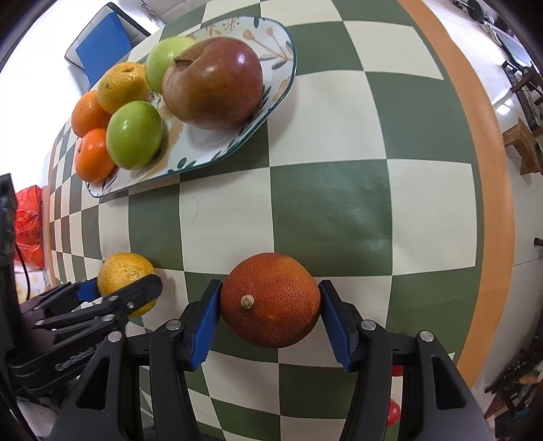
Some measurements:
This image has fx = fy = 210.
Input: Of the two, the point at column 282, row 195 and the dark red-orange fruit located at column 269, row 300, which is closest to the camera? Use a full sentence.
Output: The dark red-orange fruit located at column 269, row 300 is the nearer one.
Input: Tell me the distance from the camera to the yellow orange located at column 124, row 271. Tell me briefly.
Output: 12.4 centimeters.
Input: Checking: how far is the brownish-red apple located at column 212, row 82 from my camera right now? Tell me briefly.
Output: About 8.1 centimeters from the camera.
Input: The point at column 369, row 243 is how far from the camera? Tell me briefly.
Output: Around 11.8 centimeters.
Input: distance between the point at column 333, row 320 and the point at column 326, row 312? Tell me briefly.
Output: I get 1.2 centimeters.
